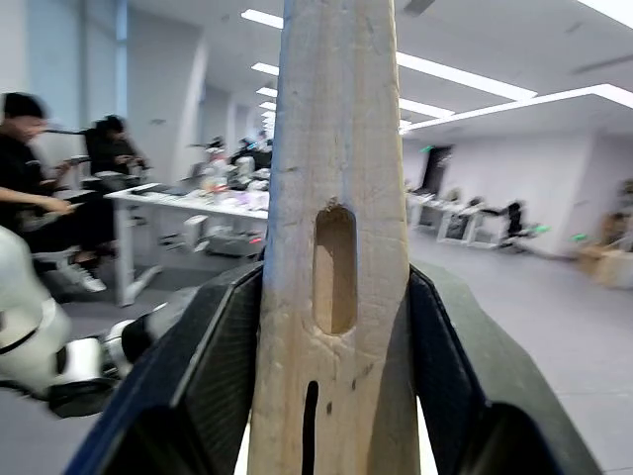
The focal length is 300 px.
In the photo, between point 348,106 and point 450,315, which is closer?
point 450,315

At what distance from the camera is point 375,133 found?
8.9 centimetres

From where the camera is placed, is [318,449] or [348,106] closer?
[318,449]

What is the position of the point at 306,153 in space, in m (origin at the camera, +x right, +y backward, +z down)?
(-0.007, -0.088, -0.029)

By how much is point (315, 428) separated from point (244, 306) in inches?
1.33

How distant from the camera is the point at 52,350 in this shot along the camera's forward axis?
302mm

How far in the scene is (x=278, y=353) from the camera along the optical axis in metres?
0.074

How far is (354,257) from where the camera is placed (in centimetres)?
8.2

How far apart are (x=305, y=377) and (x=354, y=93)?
8.3 cm

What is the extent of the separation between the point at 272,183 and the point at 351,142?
0.087ft

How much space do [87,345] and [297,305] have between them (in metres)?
0.357

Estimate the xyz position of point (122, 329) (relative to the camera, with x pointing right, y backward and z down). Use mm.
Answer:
(-231, -335, 87)

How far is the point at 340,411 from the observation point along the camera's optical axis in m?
0.072

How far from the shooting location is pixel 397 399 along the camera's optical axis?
7.3 centimetres

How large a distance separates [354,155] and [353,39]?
4.4cm

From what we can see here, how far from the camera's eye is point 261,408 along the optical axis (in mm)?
73

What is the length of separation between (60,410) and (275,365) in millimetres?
356

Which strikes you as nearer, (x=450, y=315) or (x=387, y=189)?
(x=450, y=315)

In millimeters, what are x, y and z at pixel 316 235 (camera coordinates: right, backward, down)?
(-4, -85, -5)

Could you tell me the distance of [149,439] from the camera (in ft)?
0.163

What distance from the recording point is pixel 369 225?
0.268 ft
